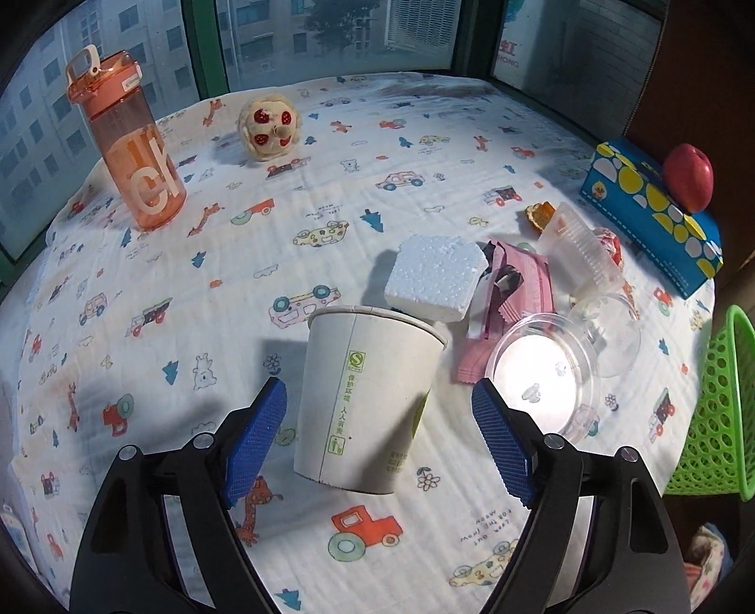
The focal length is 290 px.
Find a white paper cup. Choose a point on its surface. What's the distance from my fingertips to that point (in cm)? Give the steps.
Where the fingertips would meet: pixel (379, 381), depth ~ 13.1 cm
White paper cup: pixel (371, 365), depth ~ 12.8 cm
Ahead = object depth - fingertip depth = 12.8 - 13.1 = -0.3 cm
Right of the fingertips ~ -0.4 cm
Down from the fingertips ~ -0.8 cm
Distance = sqrt(ahead**2 + right**2 + down**2) = sqrt((-0.3)**2 + (-0.4)**2 + (-0.8)**2) = 0.9 cm
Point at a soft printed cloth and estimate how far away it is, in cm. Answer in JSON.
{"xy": [155, 333], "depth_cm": 19.1}
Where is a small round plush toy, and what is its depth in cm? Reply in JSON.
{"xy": [268, 124], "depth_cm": 26.8}
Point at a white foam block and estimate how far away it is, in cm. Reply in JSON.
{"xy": [436, 274], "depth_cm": 19.3}
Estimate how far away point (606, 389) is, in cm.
17.5
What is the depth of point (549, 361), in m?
0.179
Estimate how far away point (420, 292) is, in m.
0.189
